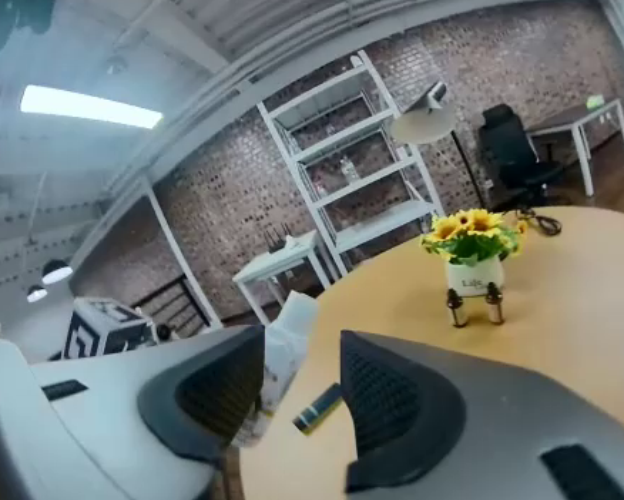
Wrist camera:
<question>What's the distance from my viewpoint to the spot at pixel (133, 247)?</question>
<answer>I'd estimate 324.5 centimetres.</answer>
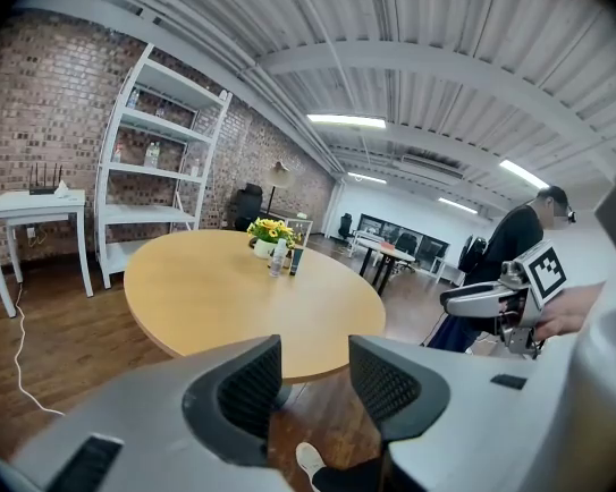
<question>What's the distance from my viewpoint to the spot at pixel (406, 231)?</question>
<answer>I'd estimate 535.7 centimetres.</answer>
